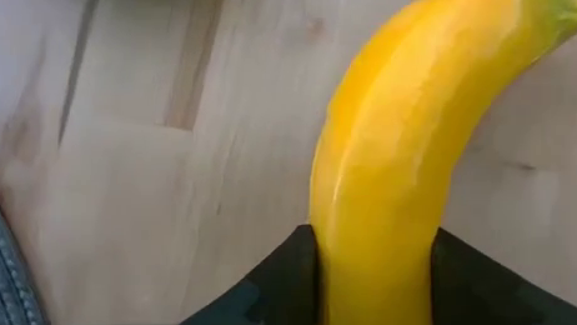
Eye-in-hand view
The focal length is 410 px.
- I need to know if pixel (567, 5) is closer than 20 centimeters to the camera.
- Yes.
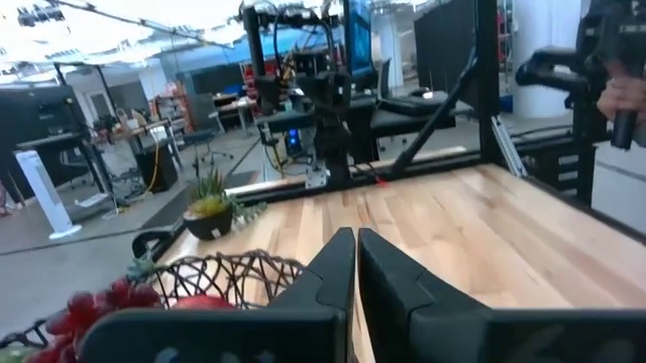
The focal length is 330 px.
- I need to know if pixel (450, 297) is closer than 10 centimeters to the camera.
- Yes.
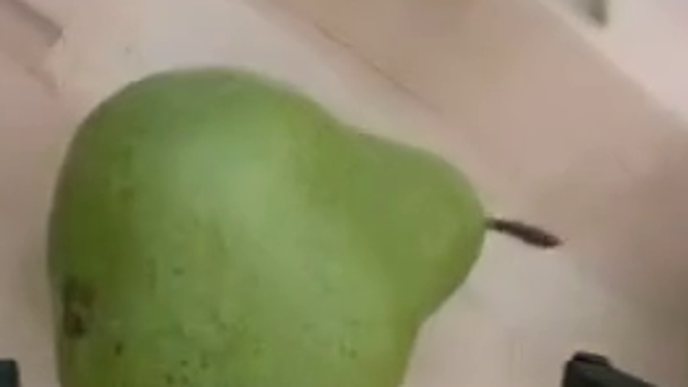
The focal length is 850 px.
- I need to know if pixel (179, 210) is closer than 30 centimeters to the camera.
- Yes.
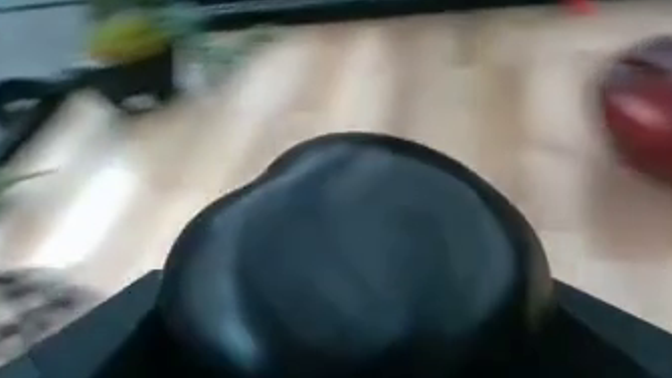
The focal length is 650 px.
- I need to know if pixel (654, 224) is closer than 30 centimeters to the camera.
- No.
